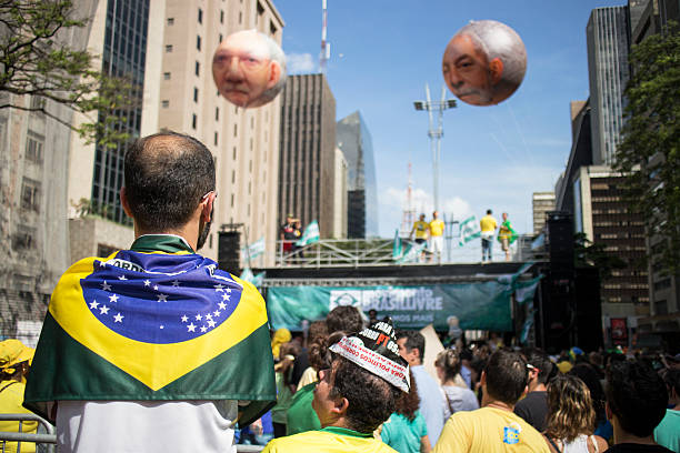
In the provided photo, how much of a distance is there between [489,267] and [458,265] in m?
1.21

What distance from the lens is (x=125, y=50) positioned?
1704 inches

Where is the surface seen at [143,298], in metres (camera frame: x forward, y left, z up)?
(1.71, 0.57, -0.21)

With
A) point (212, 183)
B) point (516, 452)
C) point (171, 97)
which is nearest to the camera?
point (212, 183)

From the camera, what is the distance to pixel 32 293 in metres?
12.1

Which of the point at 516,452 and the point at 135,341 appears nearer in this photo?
the point at 135,341

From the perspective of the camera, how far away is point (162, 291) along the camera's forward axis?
1.71 metres

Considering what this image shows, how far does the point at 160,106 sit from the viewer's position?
53.0m

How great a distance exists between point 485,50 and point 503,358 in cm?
672

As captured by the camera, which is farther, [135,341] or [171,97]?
[171,97]

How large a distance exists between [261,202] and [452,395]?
212ft

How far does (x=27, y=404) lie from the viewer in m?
1.69

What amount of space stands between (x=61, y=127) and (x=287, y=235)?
1348 cm

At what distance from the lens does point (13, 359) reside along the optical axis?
5066mm

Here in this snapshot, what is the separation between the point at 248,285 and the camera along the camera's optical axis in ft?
6.14

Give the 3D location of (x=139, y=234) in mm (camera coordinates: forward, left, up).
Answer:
(1921, 655, -27)

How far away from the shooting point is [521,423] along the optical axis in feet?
12.1

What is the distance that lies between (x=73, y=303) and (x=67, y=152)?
566 inches

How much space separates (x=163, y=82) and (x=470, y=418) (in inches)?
2123

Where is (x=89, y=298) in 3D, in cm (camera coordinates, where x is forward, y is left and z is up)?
(171, 73, -21)

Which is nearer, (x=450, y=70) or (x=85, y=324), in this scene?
(x=85, y=324)

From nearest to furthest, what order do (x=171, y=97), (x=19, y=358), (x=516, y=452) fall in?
(x=516, y=452)
(x=19, y=358)
(x=171, y=97)

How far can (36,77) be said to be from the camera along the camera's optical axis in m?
10.3
